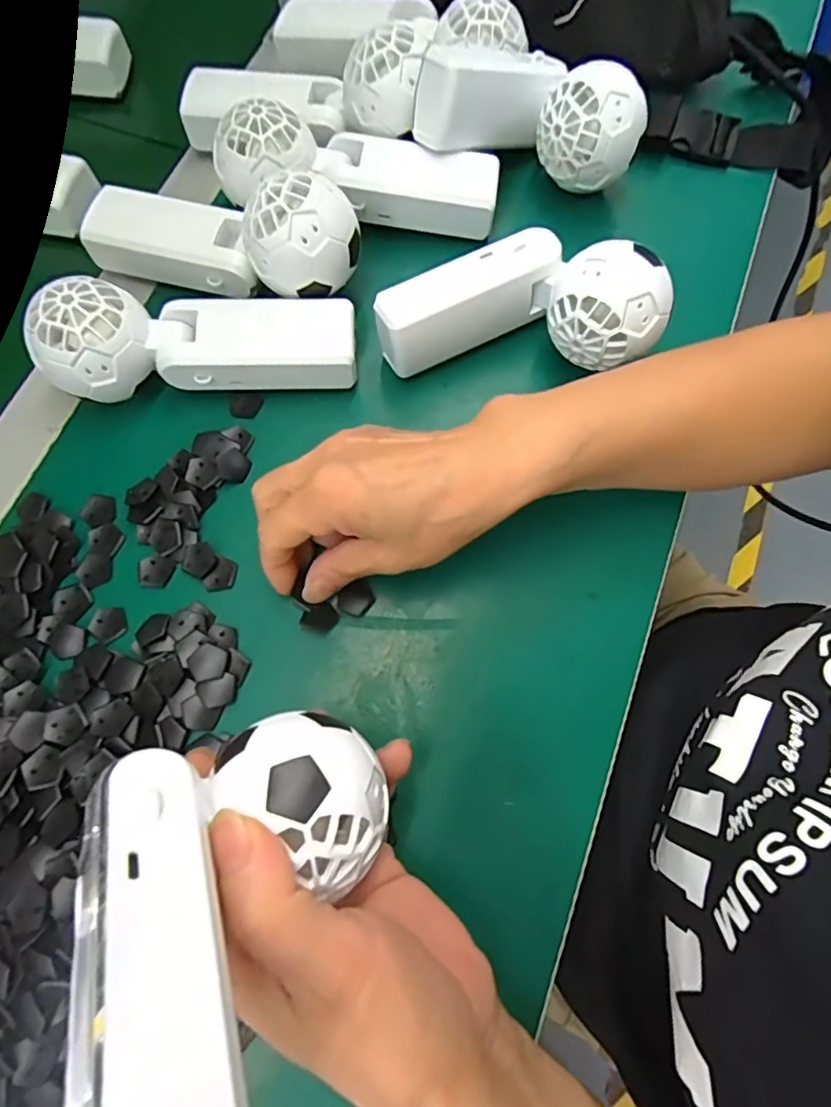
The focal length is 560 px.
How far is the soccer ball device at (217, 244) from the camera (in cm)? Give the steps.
Opposite edges: (78, 235), (360, 235)
Physical size ≈ 16.3 cm
Apparent size = 360 − 78 = 282 px
Distance from the camera = focal length × physical size ÷ apparent size = 560 × 16.3 ÷ 282 = 32.4 cm
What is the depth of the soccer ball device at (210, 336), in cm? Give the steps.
Opposite edges: (23, 332), (355, 364)
Physical size ≈ 18.6 cm
Apparent size = √((355 − 23)² + (364 − 332)²) = 334 px
Distance from the camera = focal length × physical size ÷ apparent size = 560 × 18.6 ÷ 334 = 31.2 cm
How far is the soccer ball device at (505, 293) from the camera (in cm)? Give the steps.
Opposite edges: (372, 307), (674, 295)
Physical size ≈ 16.8 cm
Apparent size = √((674 − 372)² + (307 − 295)²) = 302 px
Distance from the camera = focal length × physical size ÷ apparent size = 560 × 16.8 ÷ 302 = 31.2 cm
